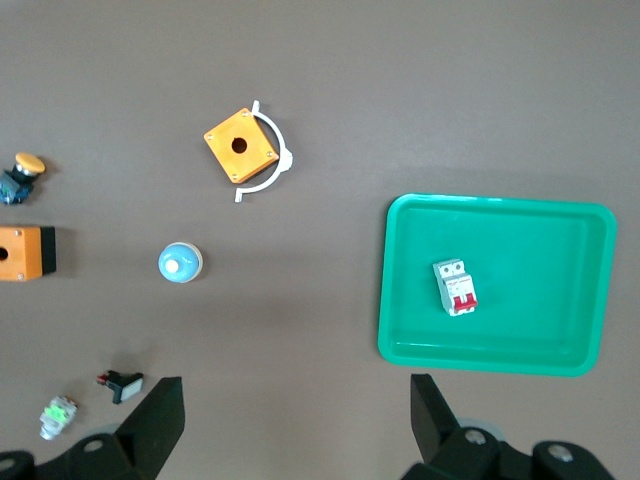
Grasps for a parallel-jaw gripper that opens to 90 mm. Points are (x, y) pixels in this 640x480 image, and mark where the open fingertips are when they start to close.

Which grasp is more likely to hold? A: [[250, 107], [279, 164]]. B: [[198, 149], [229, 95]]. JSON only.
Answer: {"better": "A", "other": "slips"}

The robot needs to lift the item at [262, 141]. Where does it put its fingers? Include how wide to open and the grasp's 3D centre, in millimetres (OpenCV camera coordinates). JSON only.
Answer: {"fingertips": [[216, 161], [248, 107]], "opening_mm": 90, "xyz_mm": [-130, -155, 559]}

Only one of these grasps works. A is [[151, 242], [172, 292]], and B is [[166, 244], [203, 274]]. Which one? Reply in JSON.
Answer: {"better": "B", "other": "slips"}

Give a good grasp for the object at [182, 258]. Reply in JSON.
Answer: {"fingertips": [[172, 237], [194, 284]]}

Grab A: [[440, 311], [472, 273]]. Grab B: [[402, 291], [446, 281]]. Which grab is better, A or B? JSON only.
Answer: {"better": "A", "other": "finger_hits_object"}

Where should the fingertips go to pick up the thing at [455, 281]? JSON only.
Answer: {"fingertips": [[432, 291], [476, 281]]}

